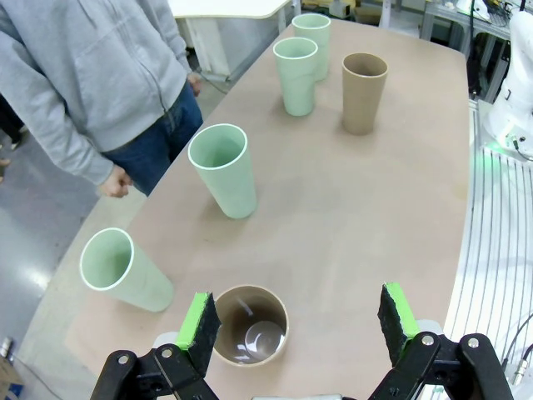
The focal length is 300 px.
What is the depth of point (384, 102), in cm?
66.0
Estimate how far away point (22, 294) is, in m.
1.440
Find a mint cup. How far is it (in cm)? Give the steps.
Location: (219, 156)
Edge pixels: (200, 176), (252, 167)
Size in pixels = √((252 - 200)² + (176 - 167)²) = 53 px
True size ≈ 7.9 cm
Depth = focal length × true size / size in pixels = 300 × 7.9 / 53 = 44.7 cm
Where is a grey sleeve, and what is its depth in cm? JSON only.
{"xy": [27, 89], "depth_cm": 42.8}
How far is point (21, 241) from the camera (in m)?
1.658
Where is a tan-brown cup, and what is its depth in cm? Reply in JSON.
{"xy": [363, 95], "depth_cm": 50.9}
